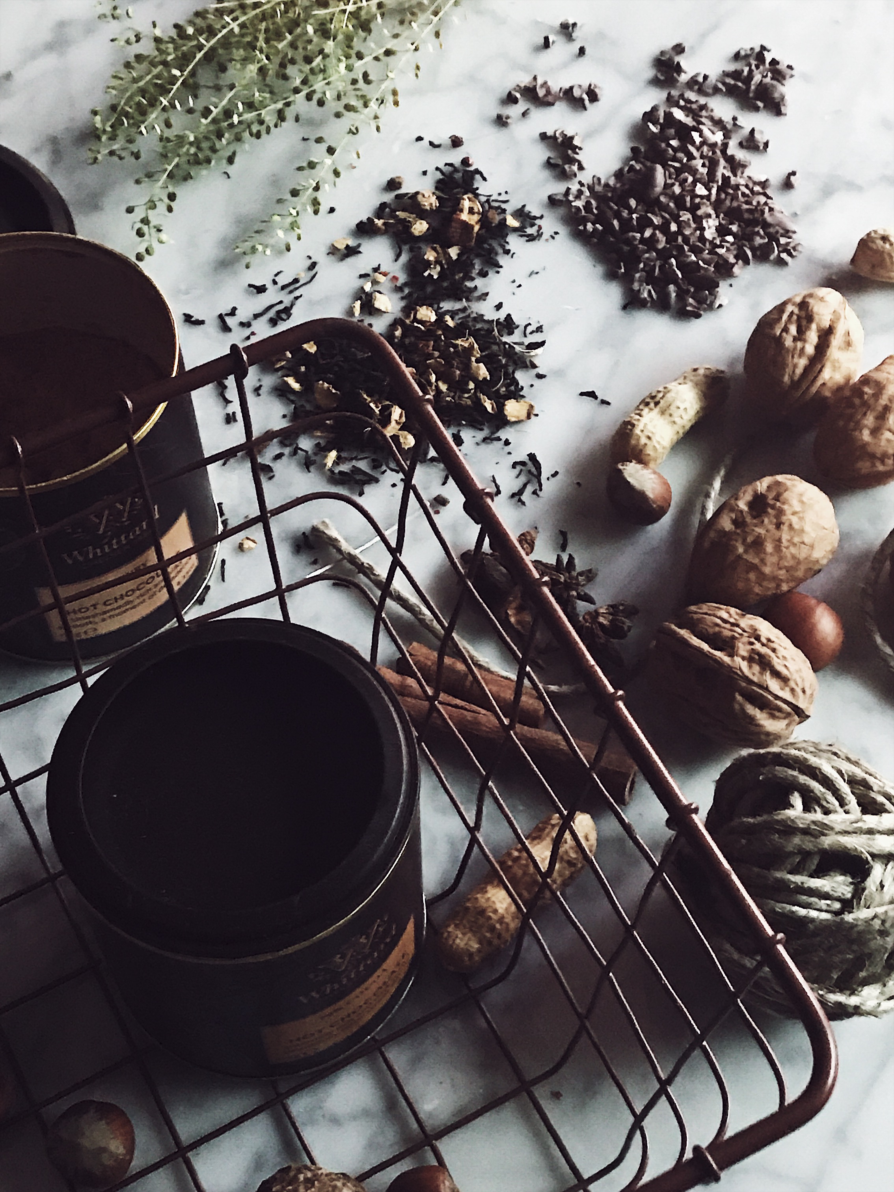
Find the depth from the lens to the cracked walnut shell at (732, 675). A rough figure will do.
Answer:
46cm
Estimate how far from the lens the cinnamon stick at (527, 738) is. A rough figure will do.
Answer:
48cm
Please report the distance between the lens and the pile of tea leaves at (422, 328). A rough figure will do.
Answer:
54cm
